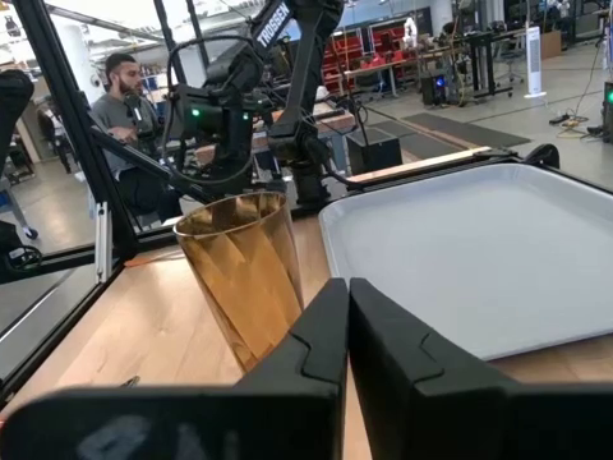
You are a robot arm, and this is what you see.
Q: Find the depth of the table at (161,317). Measure in mm.
A: 529 mm.
Q: Range to the surface at (345,247)? Measure in mm.
A: 597 mm.
Q: Which is at a greater distance from the camera, the surface at (502,179) or the surface at (488,326)?
A: The surface at (502,179).
Q: ok so the surface at (9,331) and the surface at (558,339), which one is further away from the camera in this shot
A: The surface at (9,331).
Q: Which has more distance from the camera: the surface at (153,353) or the surface at (211,136)?
A: The surface at (211,136).
Q: Could you tell me how far apart the surface at (153,353) and the table at (161,317) really are? Measure in mm.
A: 79 mm.
